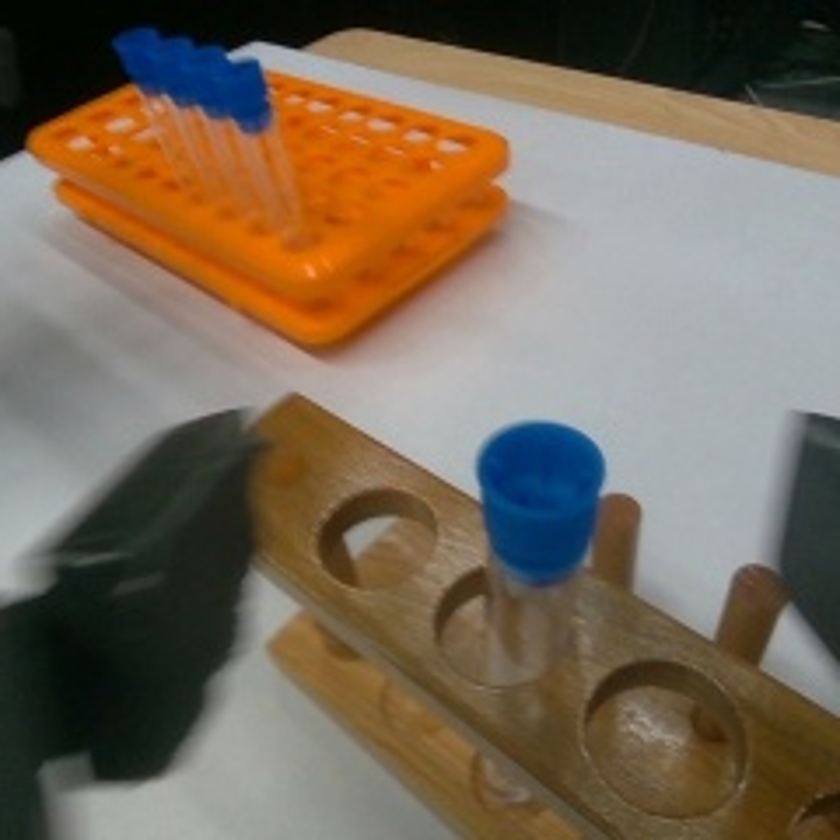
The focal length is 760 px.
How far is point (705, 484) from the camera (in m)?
0.246
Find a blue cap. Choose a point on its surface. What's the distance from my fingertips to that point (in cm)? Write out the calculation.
Where the fingertips would meet: pixel (500, 463), depth: about 11.2 cm
Blue cap: pixel (540, 463), depth: about 10.0 cm
Forward = object depth - fingertip depth = 10.0 - 11.2 = -1.2 cm
Right of the fingertips: about 0.4 cm
Down from the fingertips: about -0.1 cm
Straight-line distance = sqrt(forward^2 + right^2 + down^2) = sqrt((-1.2)^2 + 0.4^2 + (-0.1)^2) = 1.3 cm
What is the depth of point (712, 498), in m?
0.241
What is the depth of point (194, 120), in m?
0.284
